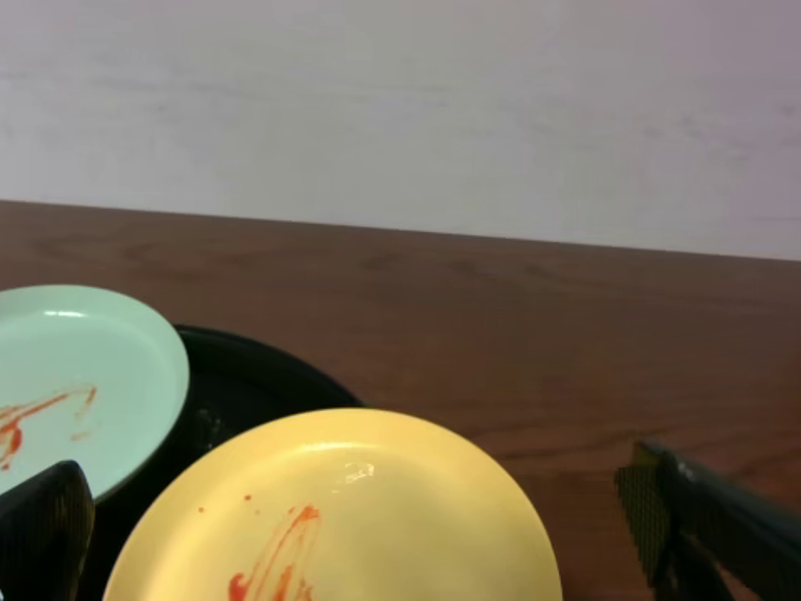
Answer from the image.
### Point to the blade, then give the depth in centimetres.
Not in view

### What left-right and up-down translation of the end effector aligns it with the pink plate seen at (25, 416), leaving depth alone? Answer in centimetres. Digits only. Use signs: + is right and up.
No pink plate visible

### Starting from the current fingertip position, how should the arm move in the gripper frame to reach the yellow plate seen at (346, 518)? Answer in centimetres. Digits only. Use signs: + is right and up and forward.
(0, -14, 12)

